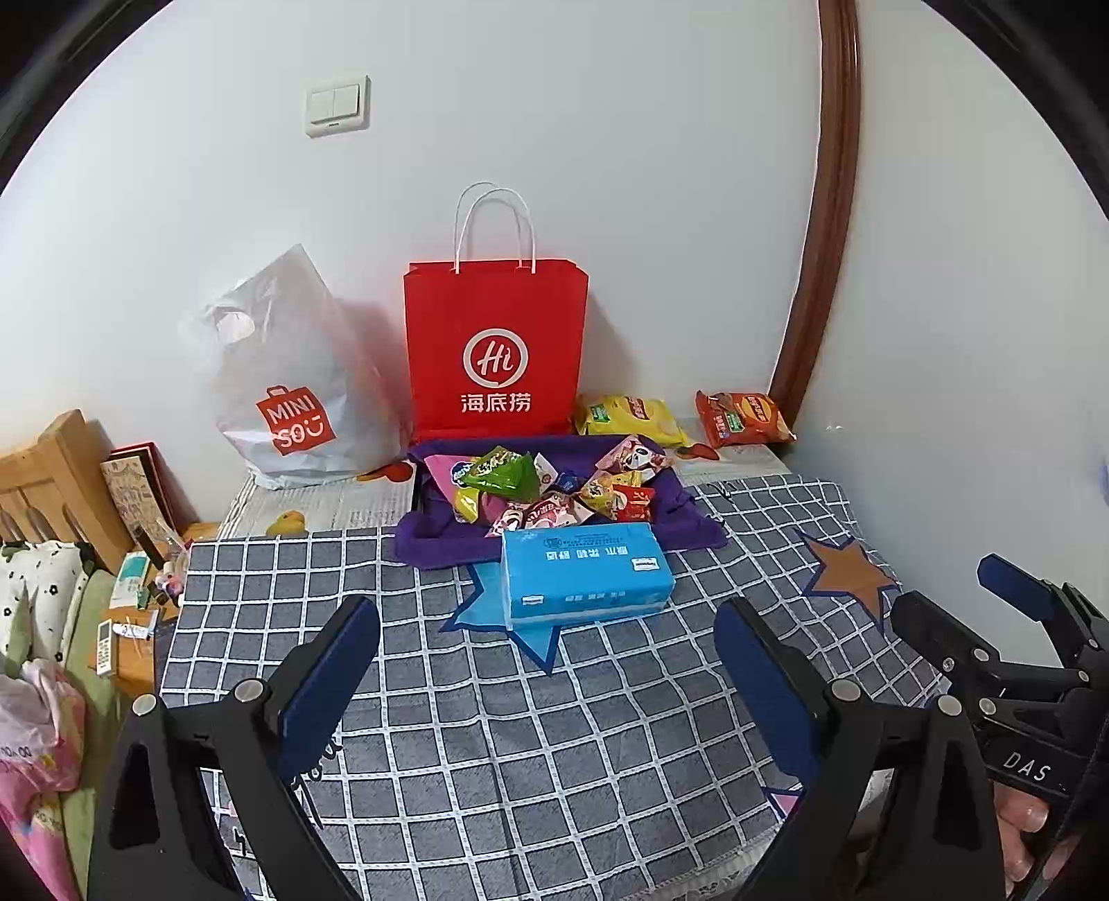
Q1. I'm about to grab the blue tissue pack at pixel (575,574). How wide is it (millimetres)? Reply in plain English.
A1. For the blue tissue pack at pixel (575,574), the width is 93 millimetres.

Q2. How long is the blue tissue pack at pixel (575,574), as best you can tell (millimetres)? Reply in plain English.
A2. From one end to the other, the blue tissue pack at pixel (575,574) is roughly 156 millimetres.

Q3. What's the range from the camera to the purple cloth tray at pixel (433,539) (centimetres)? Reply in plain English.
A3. Relative to the camera, the purple cloth tray at pixel (433,539) sits at a depth of 42.5 centimetres.

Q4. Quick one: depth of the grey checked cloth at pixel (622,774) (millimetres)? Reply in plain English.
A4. The camera sees the grey checked cloth at pixel (622,774) at a depth of 274 millimetres.

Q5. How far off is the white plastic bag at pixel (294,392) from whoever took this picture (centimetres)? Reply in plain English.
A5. The camera is separated from the white plastic bag at pixel (294,392) by 45.1 centimetres.

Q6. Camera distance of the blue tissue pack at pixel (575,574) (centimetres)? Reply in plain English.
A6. From the viewpoint of this photo, the blue tissue pack at pixel (575,574) is 37.7 centimetres away.

